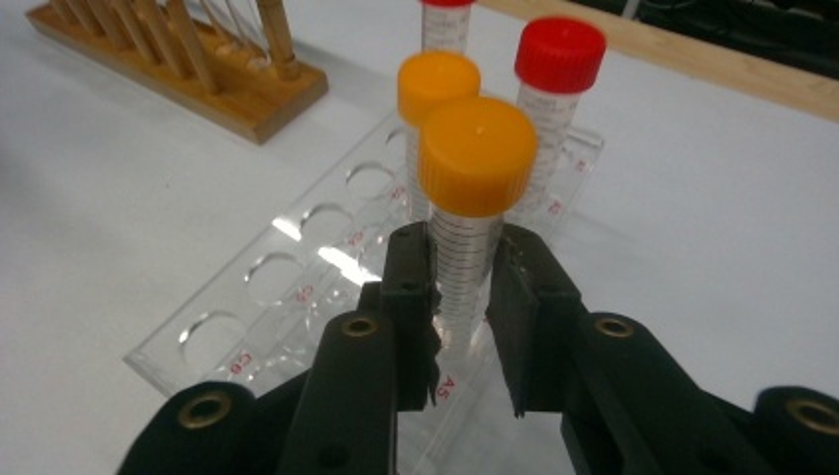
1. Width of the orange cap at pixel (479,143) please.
1.6 cm
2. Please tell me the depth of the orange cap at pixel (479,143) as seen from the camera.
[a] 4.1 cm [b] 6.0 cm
[b] 6.0 cm
